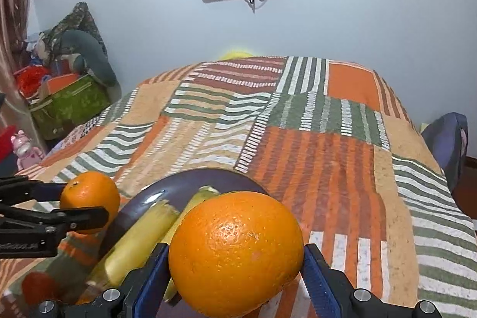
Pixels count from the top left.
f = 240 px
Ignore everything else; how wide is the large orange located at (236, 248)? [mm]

about 62 mm

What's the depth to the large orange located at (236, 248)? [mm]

about 93 mm

